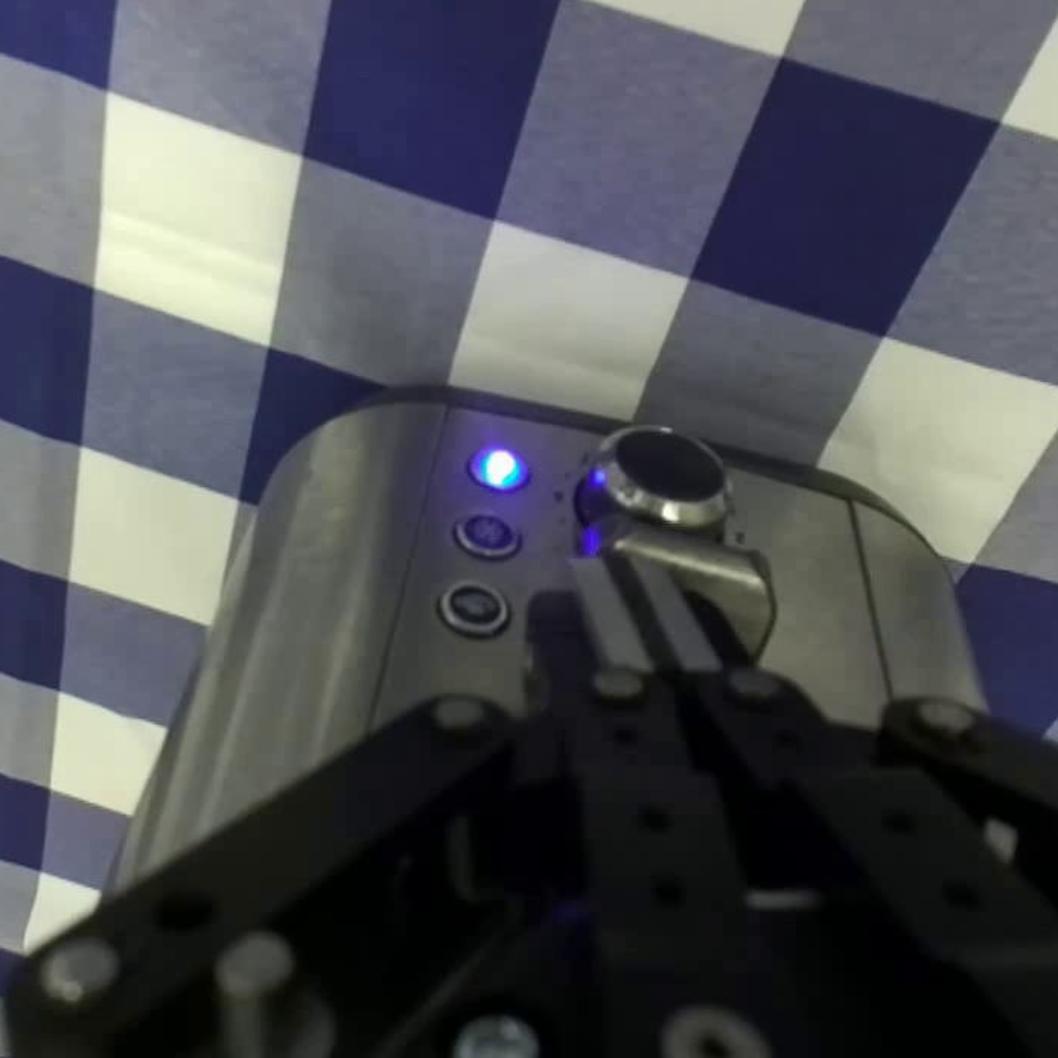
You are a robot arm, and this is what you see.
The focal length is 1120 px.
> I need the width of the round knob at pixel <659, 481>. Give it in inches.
about 0.9 inches
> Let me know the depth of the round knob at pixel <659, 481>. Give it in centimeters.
about 19.1 centimeters
